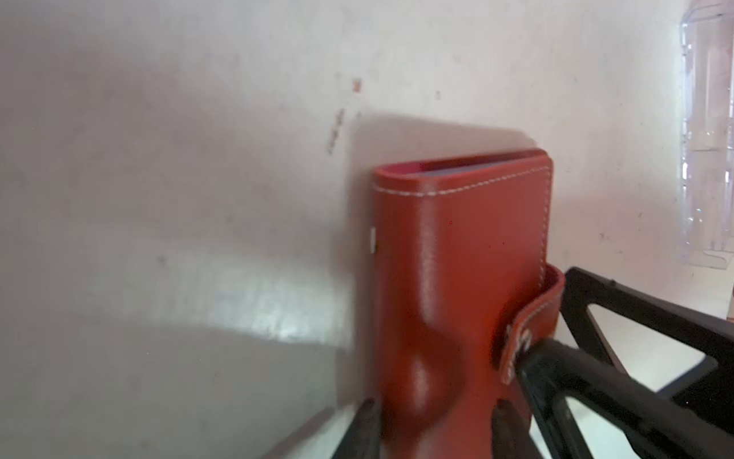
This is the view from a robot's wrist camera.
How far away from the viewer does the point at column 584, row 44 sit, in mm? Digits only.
136
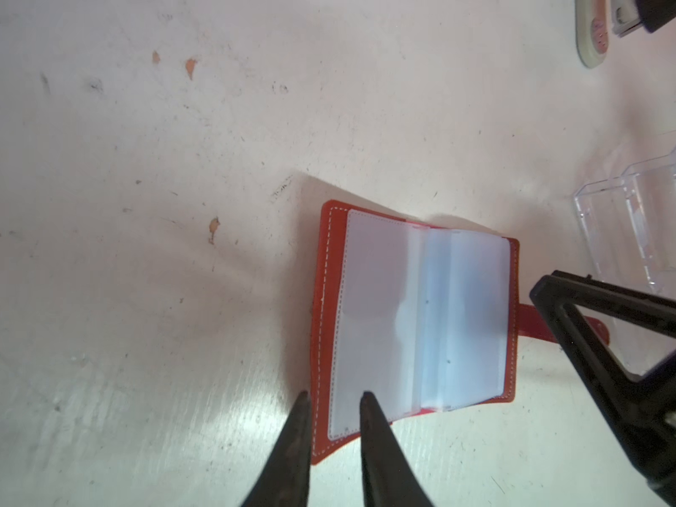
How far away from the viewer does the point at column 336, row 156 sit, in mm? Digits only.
145
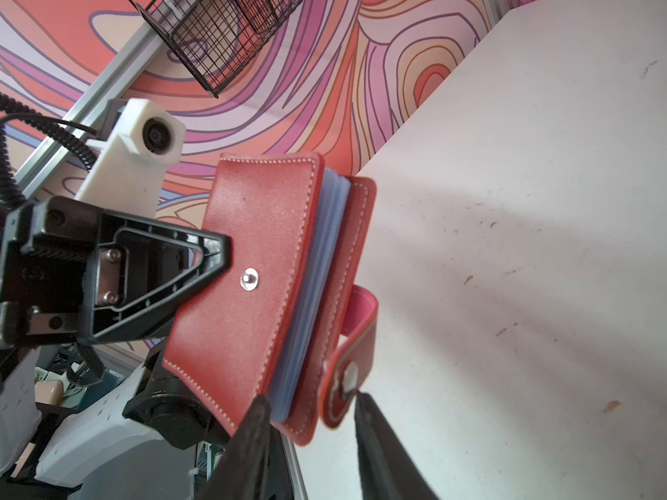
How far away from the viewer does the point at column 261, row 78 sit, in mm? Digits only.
486
